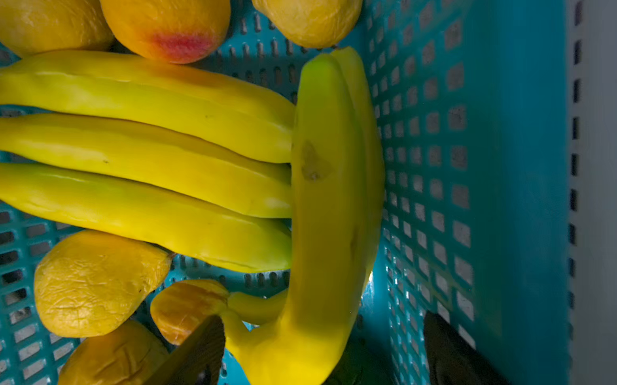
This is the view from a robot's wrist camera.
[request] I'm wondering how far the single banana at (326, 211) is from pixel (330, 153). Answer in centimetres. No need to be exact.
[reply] Around 2 centimetres, point to point.
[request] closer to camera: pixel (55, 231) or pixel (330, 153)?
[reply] pixel (330, 153)
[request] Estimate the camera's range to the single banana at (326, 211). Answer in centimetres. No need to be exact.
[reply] About 9 centimetres from the camera.
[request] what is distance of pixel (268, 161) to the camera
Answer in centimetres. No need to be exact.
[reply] About 14 centimetres from the camera.
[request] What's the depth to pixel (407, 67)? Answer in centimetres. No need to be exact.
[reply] Looks like 10 centimetres.
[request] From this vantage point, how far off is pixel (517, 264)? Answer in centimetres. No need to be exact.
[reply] It's roughly 6 centimetres from the lens.
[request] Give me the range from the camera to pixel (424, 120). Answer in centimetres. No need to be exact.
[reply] Roughly 9 centimetres from the viewpoint.
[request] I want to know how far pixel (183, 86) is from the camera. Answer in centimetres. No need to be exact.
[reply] Somewhere near 14 centimetres.
